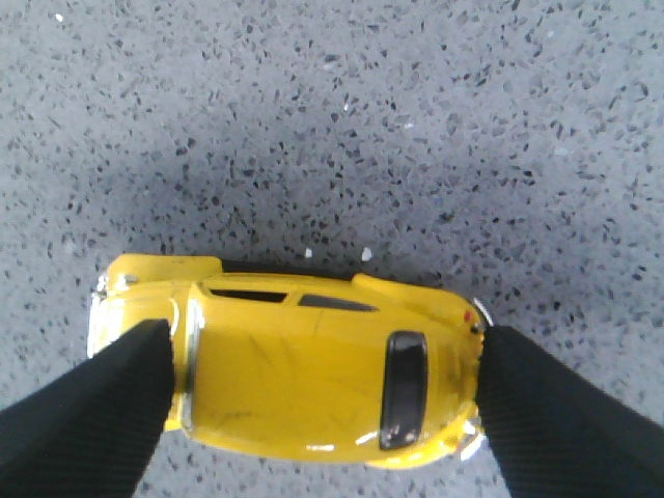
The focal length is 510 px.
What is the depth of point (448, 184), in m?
0.147
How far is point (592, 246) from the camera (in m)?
0.141
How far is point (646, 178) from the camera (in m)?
0.139
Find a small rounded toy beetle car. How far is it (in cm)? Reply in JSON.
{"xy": [298, 367], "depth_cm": 10.4}
